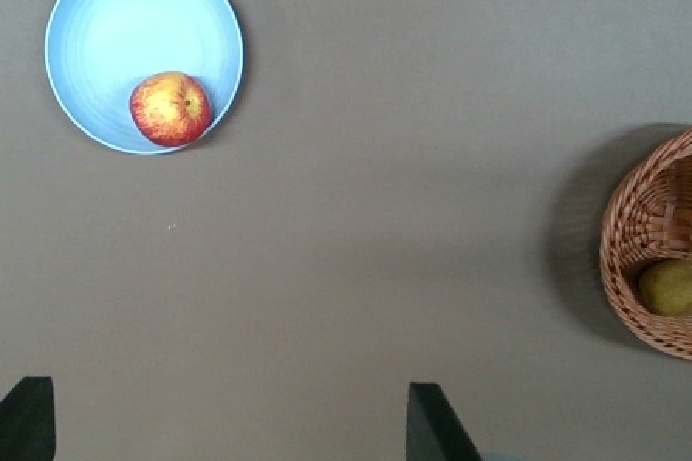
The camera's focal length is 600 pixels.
To centre the plate at (116,30) by extending the frame, which side should I extend, right or left?
=> left
Does dragging the plate at (116,30) rightward take it away from the middle of the image?
=> no
Viewed in portrait after a clockwise quarter-turn, does the apple lie toward the top or bottom?
=> top
Is less or more of the apple found on the photo's right half than on its left half?
=> less
